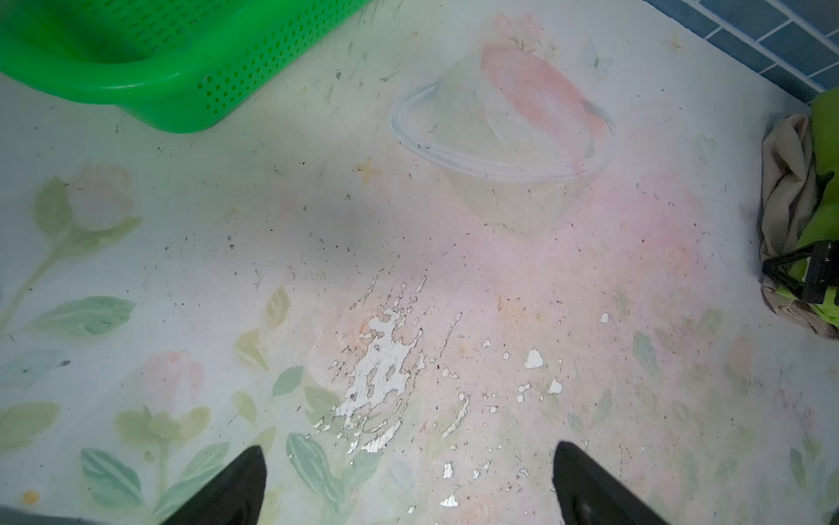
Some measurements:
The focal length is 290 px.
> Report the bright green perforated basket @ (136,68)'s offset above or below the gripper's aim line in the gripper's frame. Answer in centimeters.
11.0 up
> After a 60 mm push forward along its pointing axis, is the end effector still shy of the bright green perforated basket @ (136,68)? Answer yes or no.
yes
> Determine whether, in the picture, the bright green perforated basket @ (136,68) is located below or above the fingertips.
above
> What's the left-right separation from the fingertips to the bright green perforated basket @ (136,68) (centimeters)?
12.3 to the left
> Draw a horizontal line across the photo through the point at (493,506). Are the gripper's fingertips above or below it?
above
